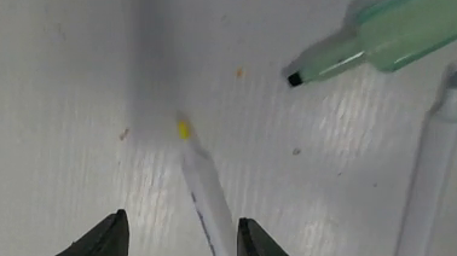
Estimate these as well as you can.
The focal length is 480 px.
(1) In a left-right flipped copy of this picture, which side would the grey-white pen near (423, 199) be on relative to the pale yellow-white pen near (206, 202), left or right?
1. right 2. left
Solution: 2
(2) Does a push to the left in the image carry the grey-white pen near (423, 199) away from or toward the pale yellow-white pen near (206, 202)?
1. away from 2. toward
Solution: 2
